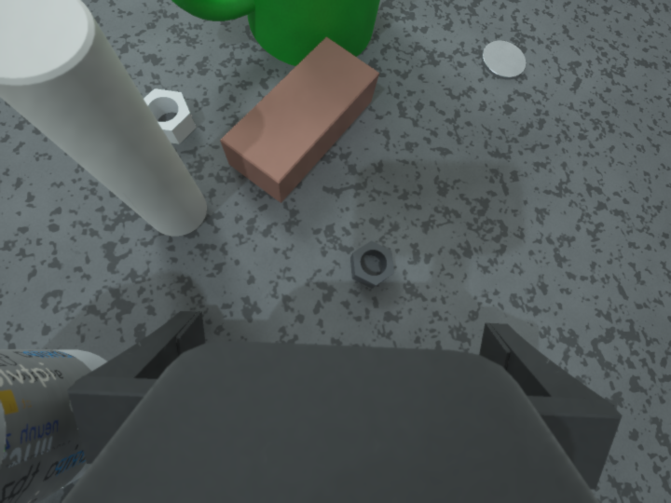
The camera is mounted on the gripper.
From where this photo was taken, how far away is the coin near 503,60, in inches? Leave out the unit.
7.3

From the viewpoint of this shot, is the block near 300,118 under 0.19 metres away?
yes

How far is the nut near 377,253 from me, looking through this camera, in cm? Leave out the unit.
14.5

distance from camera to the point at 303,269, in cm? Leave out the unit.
14.5

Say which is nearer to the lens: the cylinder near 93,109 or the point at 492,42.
cylinder near 93,109

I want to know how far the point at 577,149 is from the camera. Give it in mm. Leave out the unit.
176

